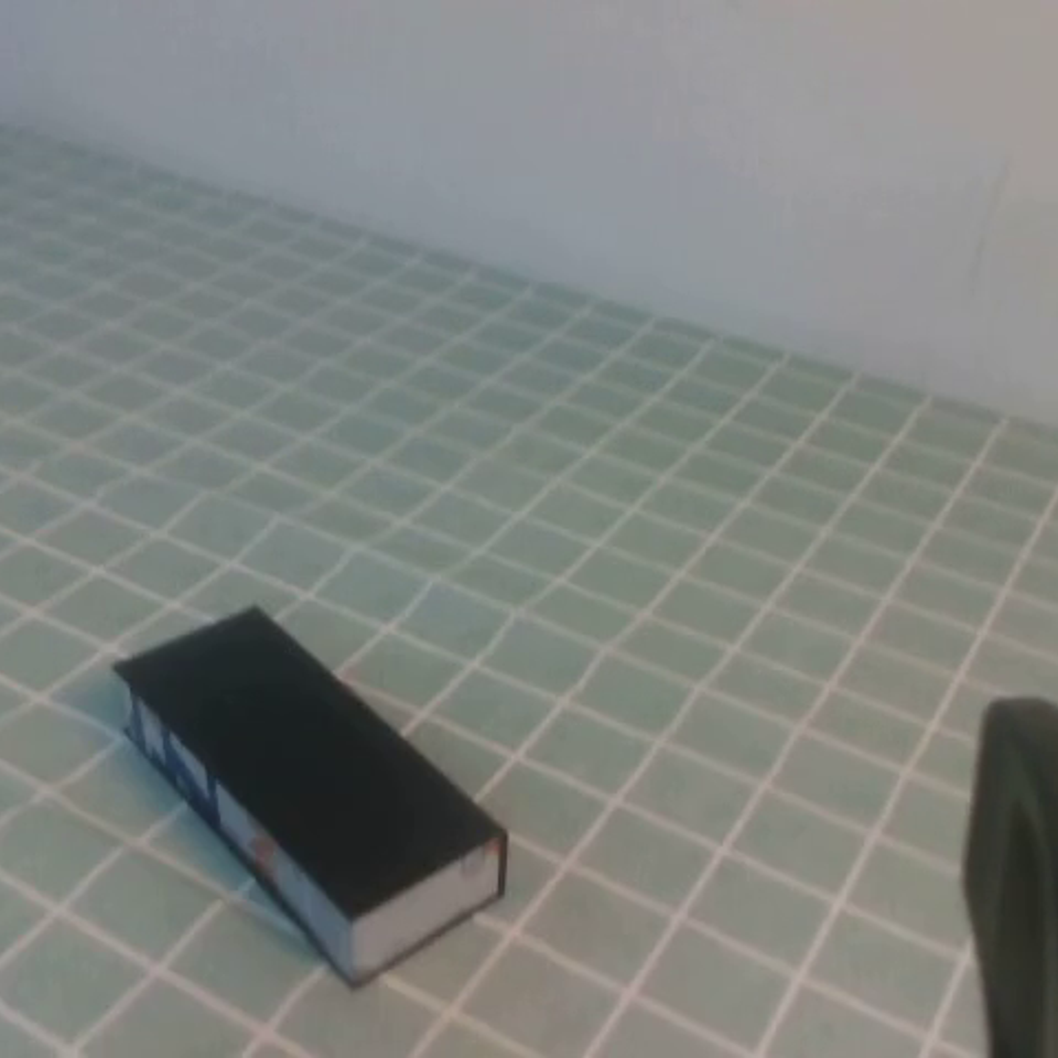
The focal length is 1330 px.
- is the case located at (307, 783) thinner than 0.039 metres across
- No
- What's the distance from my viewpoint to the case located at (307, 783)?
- The case located at (307, 783) sits about 51.1 centimetres away.
